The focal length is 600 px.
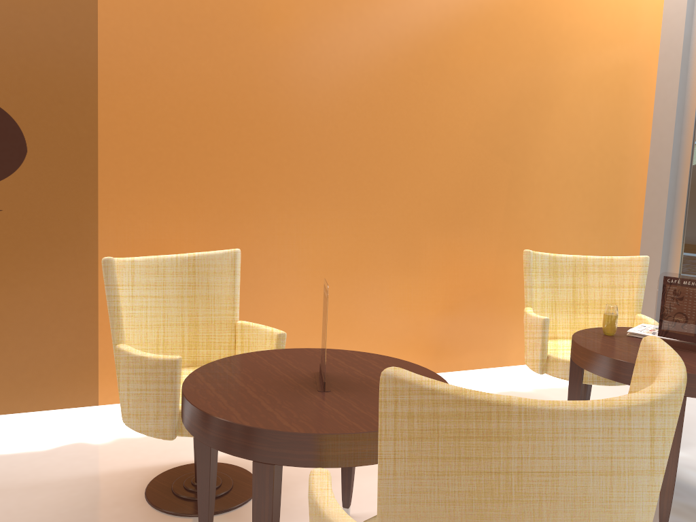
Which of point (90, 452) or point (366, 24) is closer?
point (90, 452)

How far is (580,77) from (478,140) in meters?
1.00

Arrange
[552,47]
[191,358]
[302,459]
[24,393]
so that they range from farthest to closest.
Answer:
[552,47]
[24,393]
[191,358]
[302,459]

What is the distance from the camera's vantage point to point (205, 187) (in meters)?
3.37

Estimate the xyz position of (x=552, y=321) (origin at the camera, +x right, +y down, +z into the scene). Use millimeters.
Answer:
(1267, 373, 3740)

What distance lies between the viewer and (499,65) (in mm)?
4077

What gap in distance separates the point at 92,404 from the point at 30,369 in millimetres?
368

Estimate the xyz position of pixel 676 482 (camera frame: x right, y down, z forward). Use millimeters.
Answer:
(1571, 1058, 2882)

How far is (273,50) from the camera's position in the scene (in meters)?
3.44

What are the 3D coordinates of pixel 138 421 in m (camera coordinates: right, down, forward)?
(-0.80, 0.61, 2.31)

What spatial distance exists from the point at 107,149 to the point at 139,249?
1.79 feet

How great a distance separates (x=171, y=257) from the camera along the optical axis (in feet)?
9.13

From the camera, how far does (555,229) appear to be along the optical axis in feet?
14.6

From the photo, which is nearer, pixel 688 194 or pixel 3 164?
pixel 3 164

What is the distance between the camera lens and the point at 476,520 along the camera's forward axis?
97cm

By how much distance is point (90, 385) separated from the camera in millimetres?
3247

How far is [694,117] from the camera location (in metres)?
4.48

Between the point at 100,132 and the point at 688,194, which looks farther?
the point at 688,194

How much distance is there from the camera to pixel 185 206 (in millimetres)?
3343

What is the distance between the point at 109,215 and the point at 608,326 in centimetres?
259

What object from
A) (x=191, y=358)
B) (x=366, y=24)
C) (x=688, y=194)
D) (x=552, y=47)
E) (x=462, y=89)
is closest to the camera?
(x=191, y=358)

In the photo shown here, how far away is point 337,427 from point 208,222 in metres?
2.06

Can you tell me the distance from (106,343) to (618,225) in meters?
3.78
